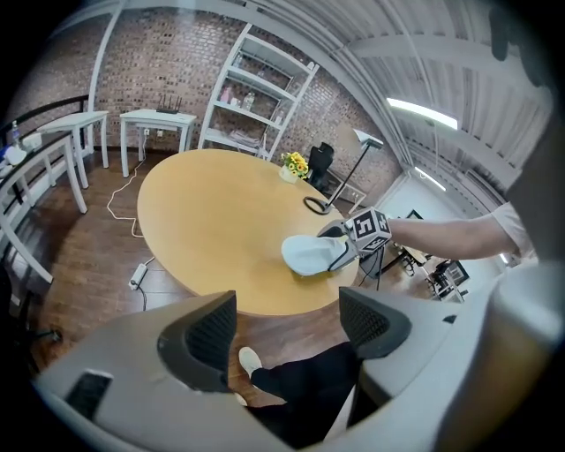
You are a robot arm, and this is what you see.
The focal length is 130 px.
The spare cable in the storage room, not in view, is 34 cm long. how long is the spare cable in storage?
The spare cable is 34 cm long.

please estimate depth for the point at x=163, y=205
[cm] Answer in JSON.
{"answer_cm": 29.3}

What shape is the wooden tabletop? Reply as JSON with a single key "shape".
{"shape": "round"}

How far would I have to move to get from the point at x=163, y=205 to the point at x=169, y=250 in a straight line in cm? Answer in JSON.
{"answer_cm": 15.4}

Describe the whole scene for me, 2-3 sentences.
A wrist or hand-held camera looks across a room with a large light-wood table, where a person's arm reaches in with a marker-covered device next to a pale dish-like item. Yellow flowers and a black lamp stand near the far edge of the table. Behind it are a brick wall, white shelving, small white tables and a dark wood floor.

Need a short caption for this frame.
Gripper view of a wooden table

Which has the larger distance to the camera, the point at pixel x=309, y=255 or the point at x=378, y=130? Answer in JSON.
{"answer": "point at x=378, y=130"}

